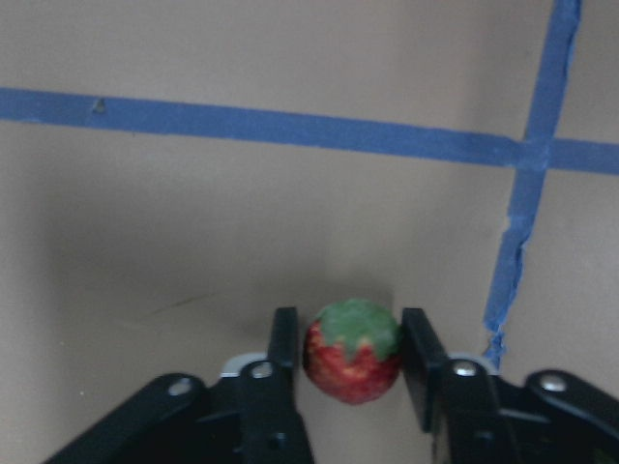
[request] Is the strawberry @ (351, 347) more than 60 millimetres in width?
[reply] No
